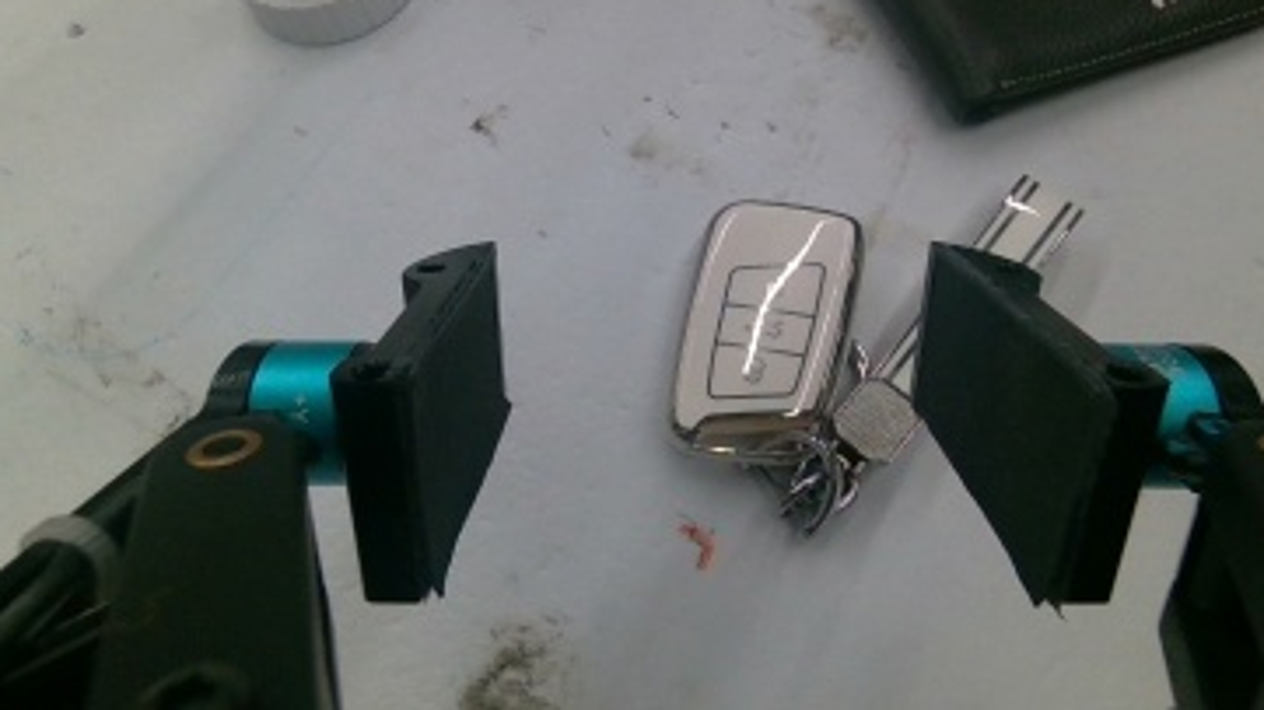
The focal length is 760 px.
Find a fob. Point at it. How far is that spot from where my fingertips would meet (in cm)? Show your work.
Where the fingertips would meet: pixel (709, 340), depth ≈ 11.4 cm
Fob: pixel (782, 264), depth ≈ 18.4 cm
Ahead = object depth − fingertip depth = 18.4 − 11.4 = 7.0 cm
Right of the fingertips ≈ 2.4 cm
Down from the fingertips ≈ -1.4 cm
Straight-line distance = √(ahead² + right² + down²) = √(7.0² + 2.4² + (-1.4)²) = 7.5 cm
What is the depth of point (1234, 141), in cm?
21.2
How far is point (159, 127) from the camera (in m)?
0.237
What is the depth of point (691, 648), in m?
0.166
